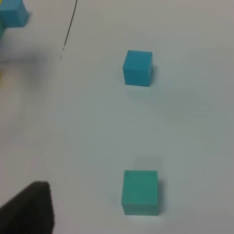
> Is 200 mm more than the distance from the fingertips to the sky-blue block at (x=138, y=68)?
No
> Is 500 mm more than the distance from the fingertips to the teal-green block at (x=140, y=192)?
Yes
